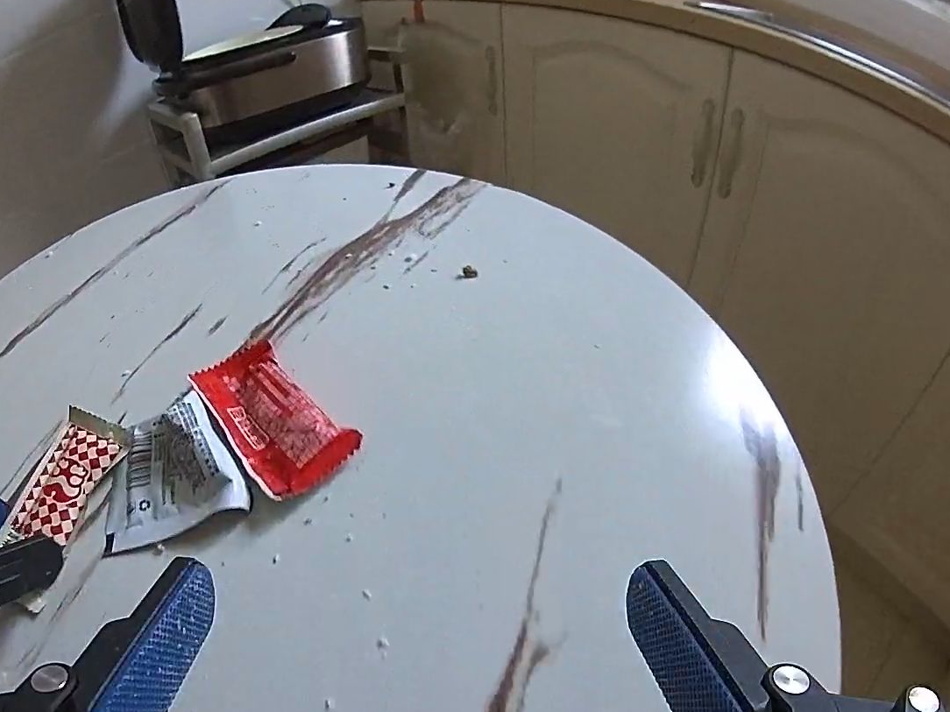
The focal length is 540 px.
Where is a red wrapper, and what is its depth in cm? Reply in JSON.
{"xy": [287, 444], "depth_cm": 18.4}
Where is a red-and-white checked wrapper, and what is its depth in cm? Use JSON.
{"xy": [88, 448], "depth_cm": 19.3}
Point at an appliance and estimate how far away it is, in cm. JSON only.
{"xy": [301, 69], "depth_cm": 72.3}
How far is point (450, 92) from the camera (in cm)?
93.0
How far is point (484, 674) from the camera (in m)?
0.135
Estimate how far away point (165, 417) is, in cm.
19.6
